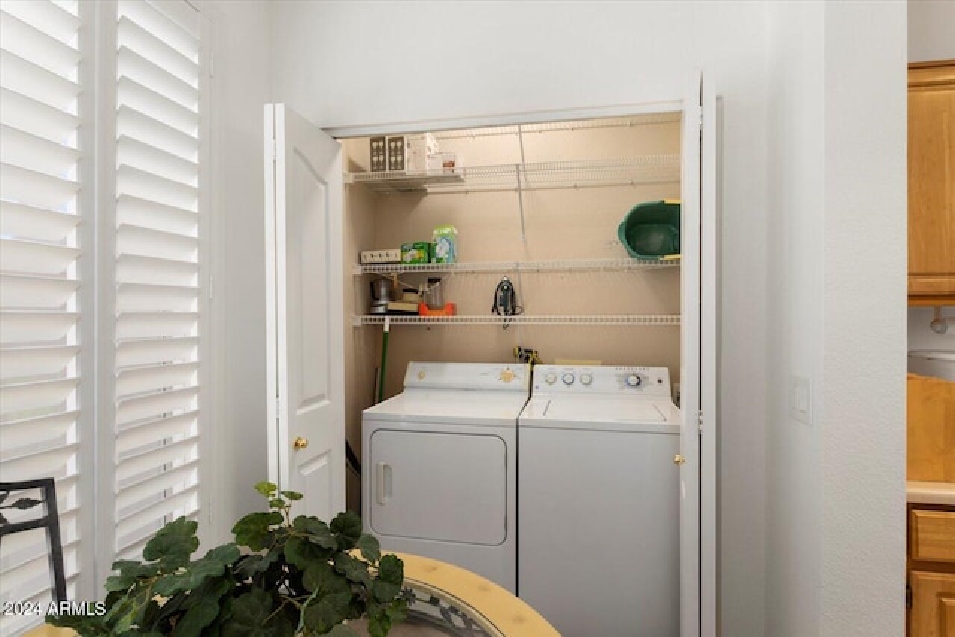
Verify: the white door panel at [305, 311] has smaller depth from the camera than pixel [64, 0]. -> No.
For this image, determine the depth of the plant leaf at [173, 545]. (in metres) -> 1.06
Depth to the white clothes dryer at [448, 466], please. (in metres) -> 2.56
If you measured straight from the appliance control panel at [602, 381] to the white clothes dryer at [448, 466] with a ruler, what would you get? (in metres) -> 0.90
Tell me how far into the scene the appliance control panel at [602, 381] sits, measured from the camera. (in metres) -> 2.99
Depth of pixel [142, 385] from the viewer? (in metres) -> 1.87
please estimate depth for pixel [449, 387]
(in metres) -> 3.15
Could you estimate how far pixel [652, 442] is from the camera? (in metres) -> 2.36
